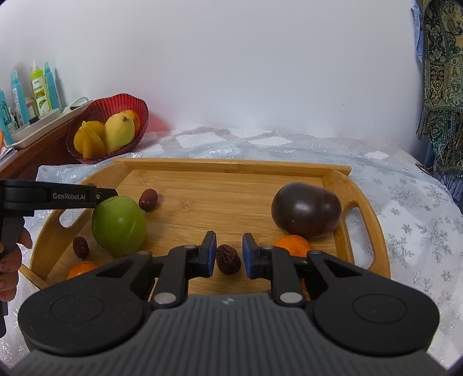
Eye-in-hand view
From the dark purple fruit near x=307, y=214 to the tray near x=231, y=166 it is 15.7 cm.
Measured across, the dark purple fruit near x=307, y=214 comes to 4.4 cm.
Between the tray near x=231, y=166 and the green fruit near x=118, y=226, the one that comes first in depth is the green fruit.
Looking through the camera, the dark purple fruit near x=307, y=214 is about 16.5 cm away.
